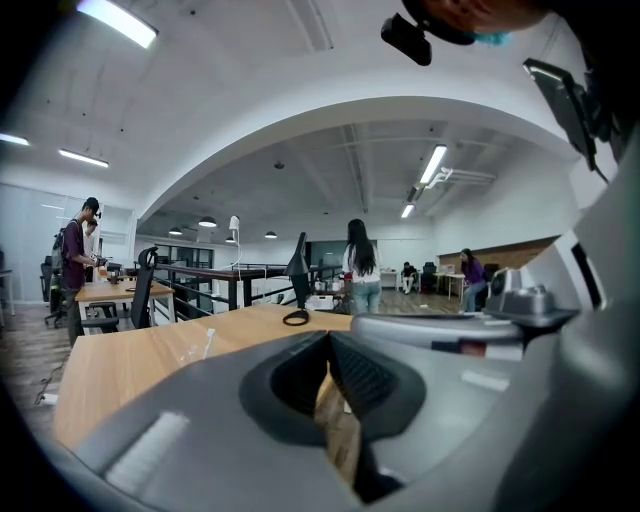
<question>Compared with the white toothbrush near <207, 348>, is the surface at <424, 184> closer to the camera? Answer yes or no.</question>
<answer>no</answer>
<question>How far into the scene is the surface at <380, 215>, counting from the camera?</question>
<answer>18.4 feet</answer>
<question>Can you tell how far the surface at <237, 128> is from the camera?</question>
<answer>3.6 feet</answer>
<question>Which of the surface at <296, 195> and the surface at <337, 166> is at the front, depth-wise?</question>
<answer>the surface at <337, 166></answer>
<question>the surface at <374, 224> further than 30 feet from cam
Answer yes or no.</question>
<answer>no</answer>
